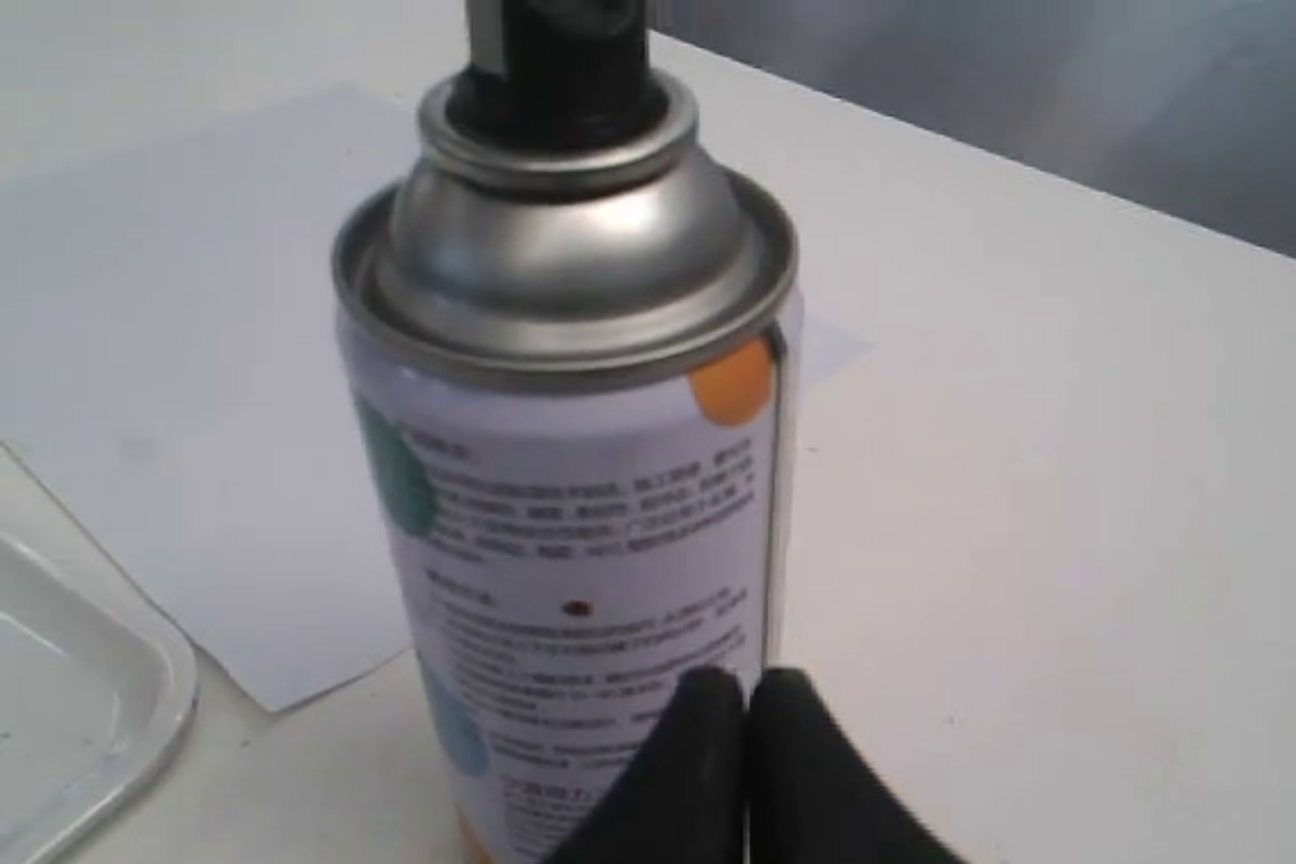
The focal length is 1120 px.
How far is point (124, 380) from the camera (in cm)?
34.1
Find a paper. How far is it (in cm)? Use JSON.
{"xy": [174, 401], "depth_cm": 33.4}
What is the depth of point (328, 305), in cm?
37.4
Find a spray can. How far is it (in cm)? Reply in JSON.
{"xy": [572, 318], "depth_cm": 12.4}
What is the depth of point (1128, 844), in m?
0.231
